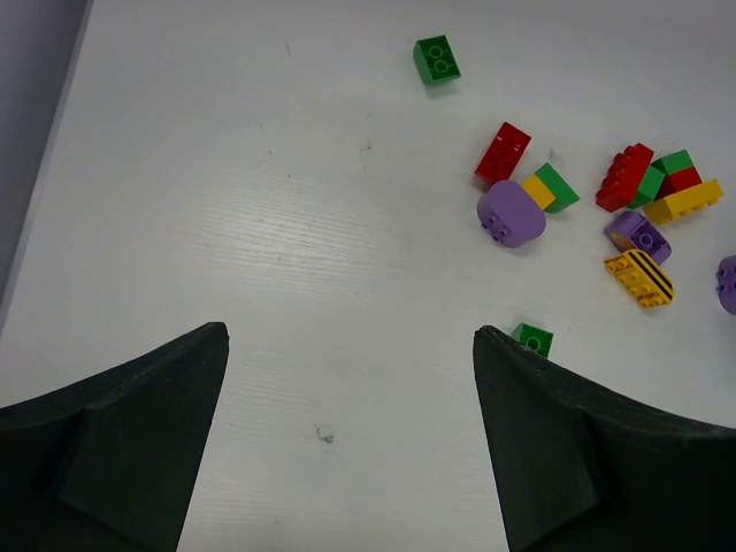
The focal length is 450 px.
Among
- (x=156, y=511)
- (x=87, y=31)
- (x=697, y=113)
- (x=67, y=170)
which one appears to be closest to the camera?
(x=156, y=511)

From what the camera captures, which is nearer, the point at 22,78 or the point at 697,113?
the point at 22,78

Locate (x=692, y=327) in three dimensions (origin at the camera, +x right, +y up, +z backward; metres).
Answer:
(0.327, -0.044, -0.441)

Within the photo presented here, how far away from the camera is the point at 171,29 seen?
439mm

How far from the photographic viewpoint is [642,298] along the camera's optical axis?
432mm

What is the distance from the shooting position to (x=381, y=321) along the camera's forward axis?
0.41 metres

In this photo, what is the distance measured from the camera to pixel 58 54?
1.444 feet

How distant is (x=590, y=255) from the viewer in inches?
17.44

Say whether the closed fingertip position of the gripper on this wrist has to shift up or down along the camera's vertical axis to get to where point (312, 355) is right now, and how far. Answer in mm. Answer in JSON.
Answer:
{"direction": "down", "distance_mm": 47}

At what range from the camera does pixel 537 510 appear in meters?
0.09

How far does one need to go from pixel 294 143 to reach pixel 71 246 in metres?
0.22

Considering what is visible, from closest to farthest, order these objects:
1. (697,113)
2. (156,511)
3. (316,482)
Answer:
(156,511), (316,482), (697,113)

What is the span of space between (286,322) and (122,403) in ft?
1.03

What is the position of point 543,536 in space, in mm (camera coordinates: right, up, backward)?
(36, -51, -90)

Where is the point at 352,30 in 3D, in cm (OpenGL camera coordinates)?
(-1.1, 26.0, -46.0)

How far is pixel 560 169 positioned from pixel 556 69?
0.379ft

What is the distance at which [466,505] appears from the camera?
1.273 ft

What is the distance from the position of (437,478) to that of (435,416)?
53mm

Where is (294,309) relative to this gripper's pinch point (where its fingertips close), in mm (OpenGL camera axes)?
(-56, -7, -253)

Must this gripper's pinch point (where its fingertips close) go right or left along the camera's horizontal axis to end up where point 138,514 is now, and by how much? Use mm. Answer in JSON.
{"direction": "left", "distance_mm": 42}

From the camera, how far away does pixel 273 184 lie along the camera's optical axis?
1.380ft

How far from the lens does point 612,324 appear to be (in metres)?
0.43

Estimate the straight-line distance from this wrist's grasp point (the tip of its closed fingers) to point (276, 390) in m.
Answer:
0.26

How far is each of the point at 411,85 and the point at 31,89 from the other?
0.36 m

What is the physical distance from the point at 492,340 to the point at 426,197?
0.32 meters

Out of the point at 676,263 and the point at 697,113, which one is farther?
the point at 697,113

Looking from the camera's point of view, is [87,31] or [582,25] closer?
[87,31]
